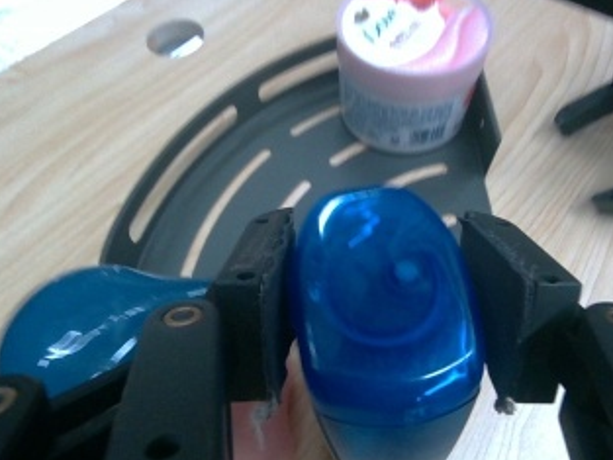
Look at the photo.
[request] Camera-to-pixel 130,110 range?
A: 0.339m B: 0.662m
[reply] A
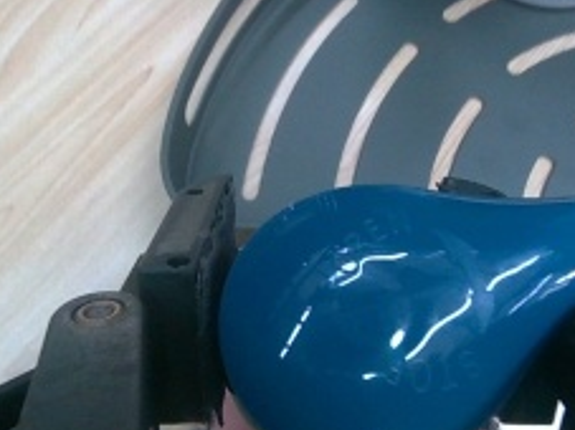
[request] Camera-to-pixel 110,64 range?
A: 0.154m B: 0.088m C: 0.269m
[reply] C
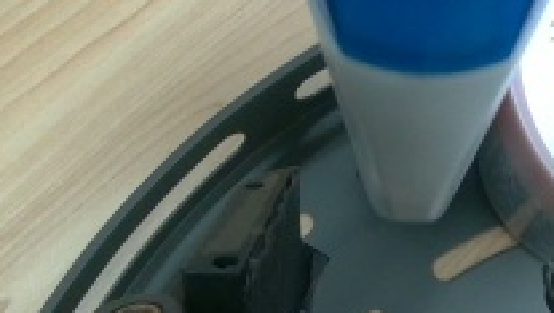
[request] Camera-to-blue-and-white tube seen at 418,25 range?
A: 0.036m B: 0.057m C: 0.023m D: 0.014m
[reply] B
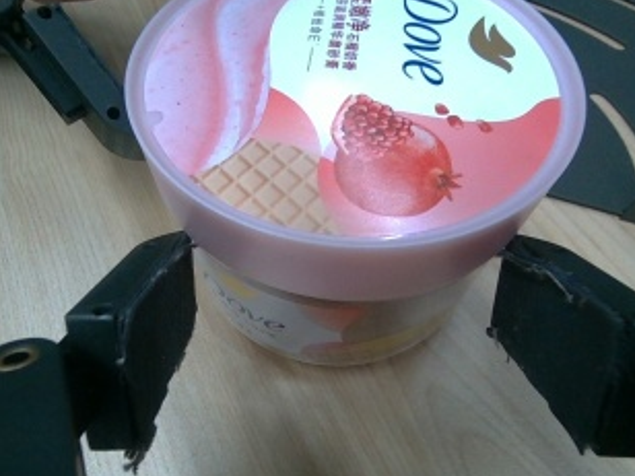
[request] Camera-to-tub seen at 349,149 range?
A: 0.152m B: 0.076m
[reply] B
